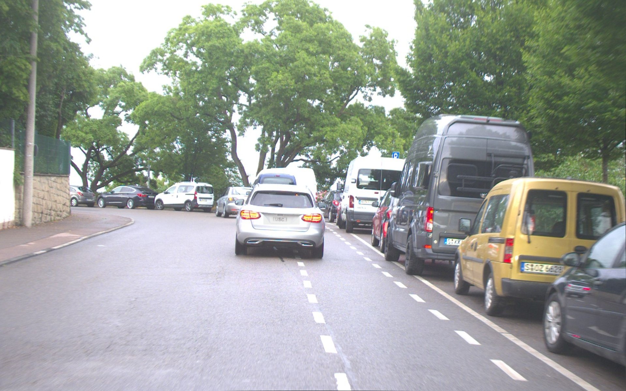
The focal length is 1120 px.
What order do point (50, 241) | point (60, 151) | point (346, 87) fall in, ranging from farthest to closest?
point (346, 87)
point (60, 151)
point (50, 241)

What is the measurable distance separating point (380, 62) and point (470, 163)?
49.3m

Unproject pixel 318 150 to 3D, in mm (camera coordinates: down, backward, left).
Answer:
(-2350, -64841, -436)

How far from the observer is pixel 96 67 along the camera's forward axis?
34.9 meters

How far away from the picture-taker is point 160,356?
10.1 meters

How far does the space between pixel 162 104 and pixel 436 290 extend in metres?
53.5

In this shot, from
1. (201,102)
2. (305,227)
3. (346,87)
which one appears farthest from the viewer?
(346,87)

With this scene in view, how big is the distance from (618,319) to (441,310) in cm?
542

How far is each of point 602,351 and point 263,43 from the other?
5486 centimetres

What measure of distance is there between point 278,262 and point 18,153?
13549 mm

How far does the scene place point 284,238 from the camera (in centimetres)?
2109

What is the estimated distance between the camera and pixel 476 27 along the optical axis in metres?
26.7

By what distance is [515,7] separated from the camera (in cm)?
2511

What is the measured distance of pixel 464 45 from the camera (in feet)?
82.4

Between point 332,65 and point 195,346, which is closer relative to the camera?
point 195,346

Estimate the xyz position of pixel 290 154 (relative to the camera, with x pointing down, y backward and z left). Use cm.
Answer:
(-234, -7021, 129)

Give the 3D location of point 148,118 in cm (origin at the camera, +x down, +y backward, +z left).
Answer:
(-455, -7034, 1025)

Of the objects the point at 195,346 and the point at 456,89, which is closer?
the point at 195,346

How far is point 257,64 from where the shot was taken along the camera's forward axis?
213 ft

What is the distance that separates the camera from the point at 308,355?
9911 mm

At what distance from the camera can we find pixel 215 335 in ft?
36.9

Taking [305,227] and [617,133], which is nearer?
[617,133]

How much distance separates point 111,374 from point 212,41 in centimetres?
5817
